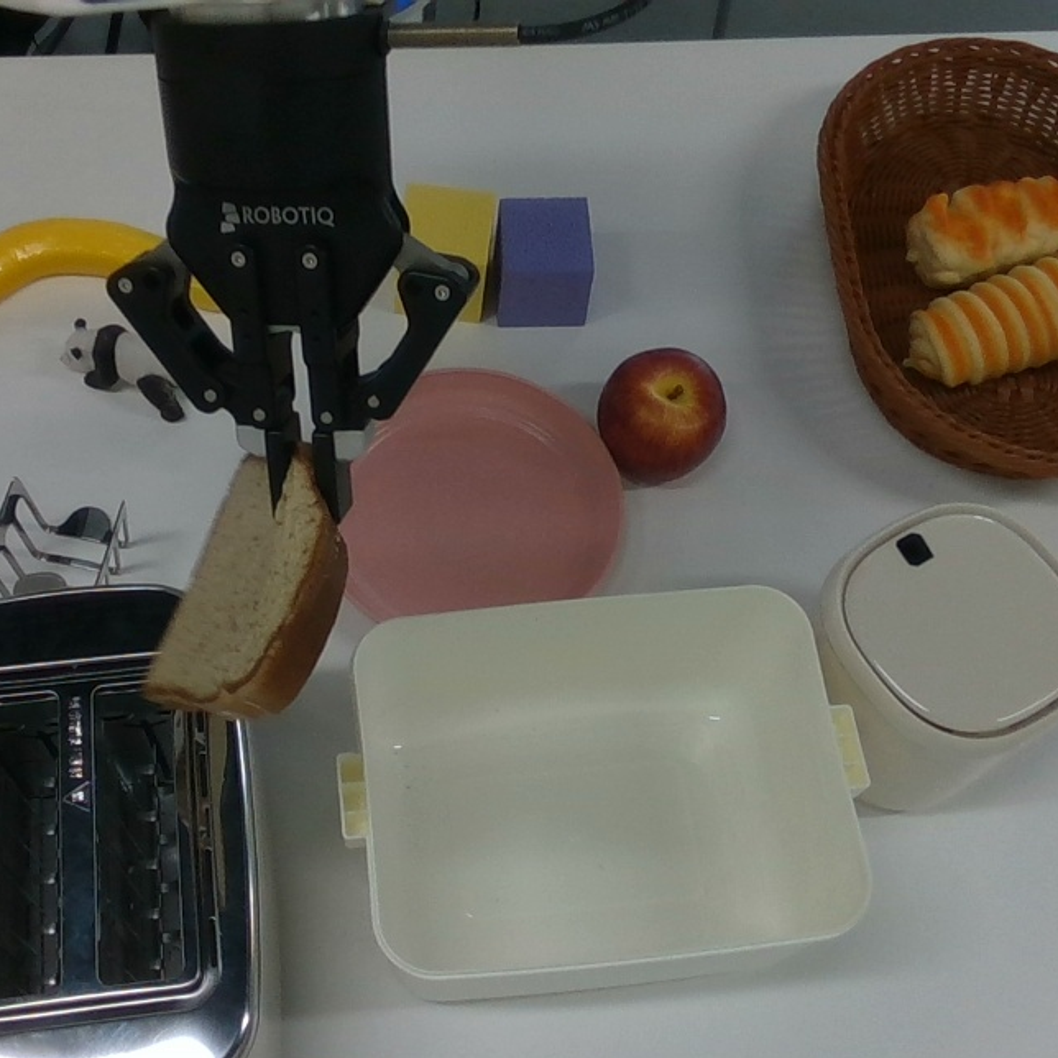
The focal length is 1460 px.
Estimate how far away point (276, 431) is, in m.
0.53
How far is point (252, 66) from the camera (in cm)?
44.4
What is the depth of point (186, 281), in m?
0.52
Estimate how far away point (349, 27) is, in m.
0.48
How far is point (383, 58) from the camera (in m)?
0.47
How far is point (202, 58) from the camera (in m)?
0.45
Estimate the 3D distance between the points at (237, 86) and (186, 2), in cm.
3.3
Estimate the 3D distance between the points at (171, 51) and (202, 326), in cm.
10.7
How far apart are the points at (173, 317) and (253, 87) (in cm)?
9.9
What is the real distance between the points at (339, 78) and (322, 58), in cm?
0.8
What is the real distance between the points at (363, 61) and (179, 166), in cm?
6.8
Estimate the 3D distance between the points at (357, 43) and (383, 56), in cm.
2.2
